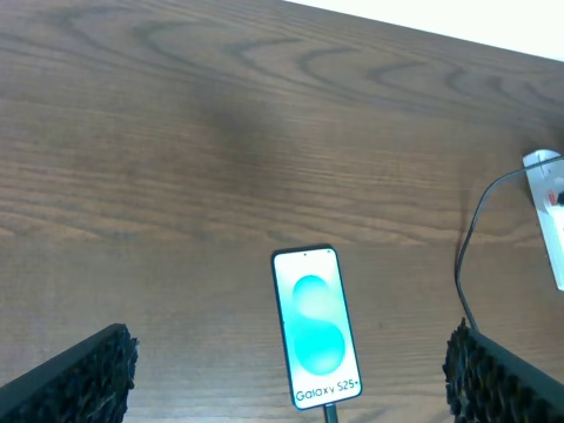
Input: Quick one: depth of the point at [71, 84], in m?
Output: 0.415 m
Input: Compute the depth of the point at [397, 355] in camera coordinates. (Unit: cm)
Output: 42.0 cm
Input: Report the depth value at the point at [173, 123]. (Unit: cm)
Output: 43.3 cm
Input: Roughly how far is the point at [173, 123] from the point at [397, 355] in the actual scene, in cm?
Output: 36.1 cm
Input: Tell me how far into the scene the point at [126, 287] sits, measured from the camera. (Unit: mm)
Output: 369 mm
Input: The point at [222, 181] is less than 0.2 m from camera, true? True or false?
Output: False
